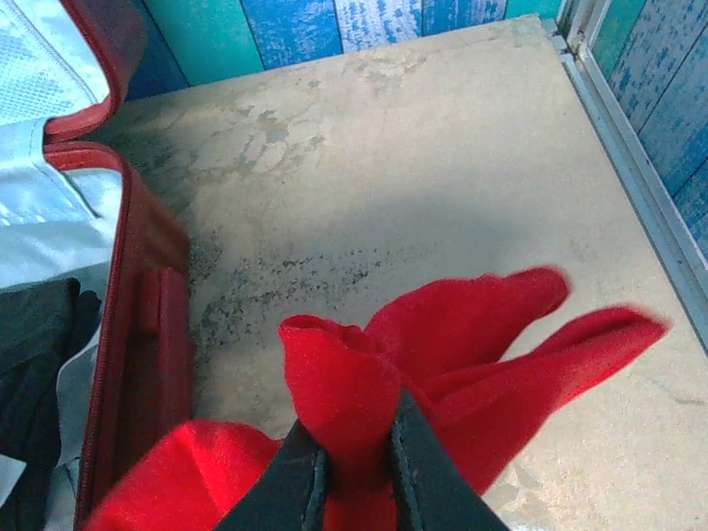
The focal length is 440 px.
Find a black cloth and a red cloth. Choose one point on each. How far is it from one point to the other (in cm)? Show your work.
Black cloth: pixel (48, 321), depth: about 33.2 cm
Red cloth: pixel (436, 343), depth: about 15.0 cm
Offset across the image: about 26.6 cm
Depth offset = 33.2 - 15.0 = 18.2 cm
Straight-line distance = sqrt(offset across the image^2 + depth offset^2) = sqrt(26.6^2 + 18.2^2) = 32.2 cm
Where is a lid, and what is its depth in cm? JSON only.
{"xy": [70, 52], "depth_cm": 29.3}
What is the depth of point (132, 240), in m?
0.284
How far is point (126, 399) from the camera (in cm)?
25.7
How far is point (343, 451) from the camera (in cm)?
7.4
